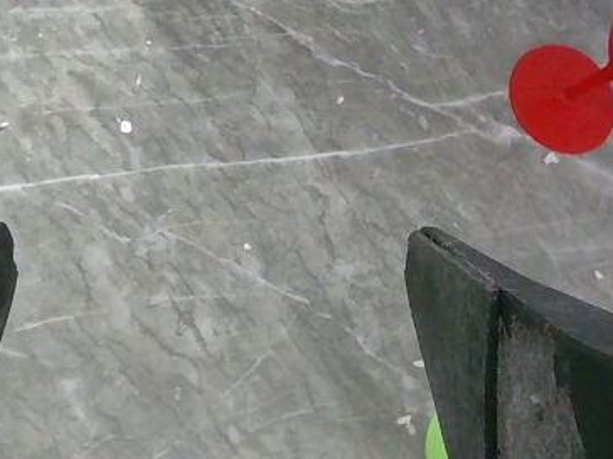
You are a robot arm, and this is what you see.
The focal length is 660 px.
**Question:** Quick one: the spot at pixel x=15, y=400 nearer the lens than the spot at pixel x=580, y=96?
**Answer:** Yes.

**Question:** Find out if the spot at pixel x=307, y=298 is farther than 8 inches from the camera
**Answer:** Yes.

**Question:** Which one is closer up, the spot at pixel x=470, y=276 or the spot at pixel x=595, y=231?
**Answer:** spot at pixel x=470, y=276

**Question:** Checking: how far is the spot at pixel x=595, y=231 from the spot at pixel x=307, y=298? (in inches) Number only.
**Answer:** 7.5

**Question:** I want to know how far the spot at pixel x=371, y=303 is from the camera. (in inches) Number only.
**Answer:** 15.4

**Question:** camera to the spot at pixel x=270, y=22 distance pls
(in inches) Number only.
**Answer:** 15.9

